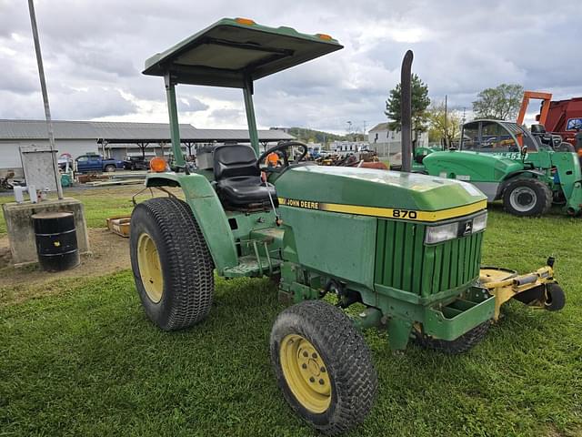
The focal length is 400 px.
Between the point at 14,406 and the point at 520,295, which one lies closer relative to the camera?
the point at 14,406

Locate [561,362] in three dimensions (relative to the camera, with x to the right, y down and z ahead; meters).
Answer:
(1.75, 0.93, 2.60)

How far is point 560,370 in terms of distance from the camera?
2508 mm

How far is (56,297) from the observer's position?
3949 mm

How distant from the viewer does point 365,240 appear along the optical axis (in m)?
2.06

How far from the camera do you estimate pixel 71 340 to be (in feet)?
9.91

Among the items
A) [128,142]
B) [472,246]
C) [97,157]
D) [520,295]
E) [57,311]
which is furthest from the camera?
[128,142]

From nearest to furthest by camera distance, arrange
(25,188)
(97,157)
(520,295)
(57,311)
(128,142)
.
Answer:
(520,295) < (57,311) < (25,188) < (97,157) < (128,142)

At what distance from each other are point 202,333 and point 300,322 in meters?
1.29

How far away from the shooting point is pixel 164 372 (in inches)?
101

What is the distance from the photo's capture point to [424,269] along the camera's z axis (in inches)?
75.1

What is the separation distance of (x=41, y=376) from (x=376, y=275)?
222 centimetres

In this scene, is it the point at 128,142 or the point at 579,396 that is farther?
the point at 128,142

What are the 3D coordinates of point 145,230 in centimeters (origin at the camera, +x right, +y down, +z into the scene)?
(-114, 10, 314)

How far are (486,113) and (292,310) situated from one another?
4445 cm

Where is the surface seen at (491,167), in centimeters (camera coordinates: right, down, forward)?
(372, -95, 743)

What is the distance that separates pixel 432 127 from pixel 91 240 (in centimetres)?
4352

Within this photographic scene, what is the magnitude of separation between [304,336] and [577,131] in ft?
41.7

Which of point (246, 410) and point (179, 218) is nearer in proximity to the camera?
point (246, 410)

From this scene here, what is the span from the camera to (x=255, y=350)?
2809mm

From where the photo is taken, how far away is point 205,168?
364cm

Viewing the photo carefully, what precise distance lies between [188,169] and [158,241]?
667 millimetres

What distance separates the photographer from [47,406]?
2281mm
